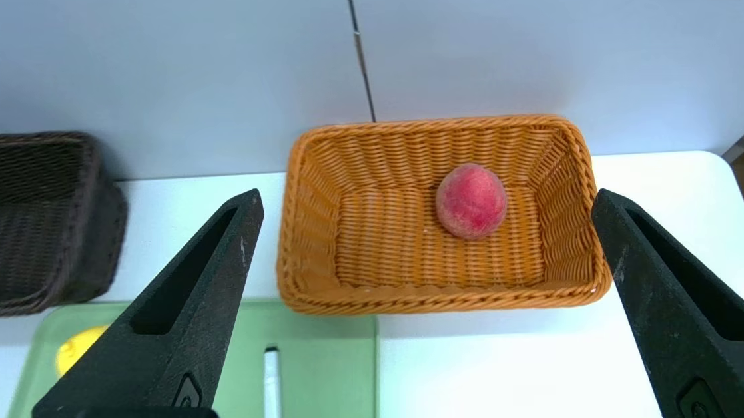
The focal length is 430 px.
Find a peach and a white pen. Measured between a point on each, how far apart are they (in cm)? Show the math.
Peach: pixel (472, 194), depth ~ 41.6 cm
White pen: pixel (270, 355), depth ~ 43.4 cm
Difference across the image ~ 25.6 cm
Depth difference = 43.4 - 41.6 = 1.8 cm
Straight-line distance = sqrt(difference across the image**2 + depth difference**2) = sqrt(25.6**2 + 1.8**2) = 25.7 cm
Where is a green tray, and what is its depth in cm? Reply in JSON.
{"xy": [327, 343], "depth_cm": 44.8}
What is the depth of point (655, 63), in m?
0.387
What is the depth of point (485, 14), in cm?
33.9
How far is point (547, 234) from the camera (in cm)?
45.6
